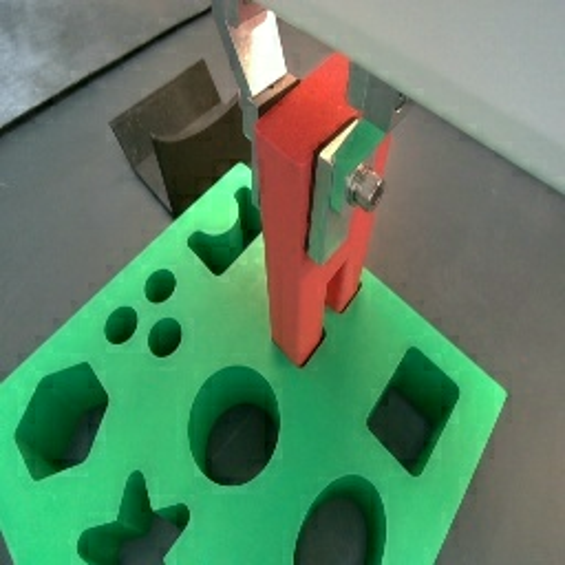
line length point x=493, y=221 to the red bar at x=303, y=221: 27.3 centimetres
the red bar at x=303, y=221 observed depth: 13.4 centimetres
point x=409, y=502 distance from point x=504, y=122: 15.8 centimetres
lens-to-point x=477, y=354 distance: 26.7 centimetres
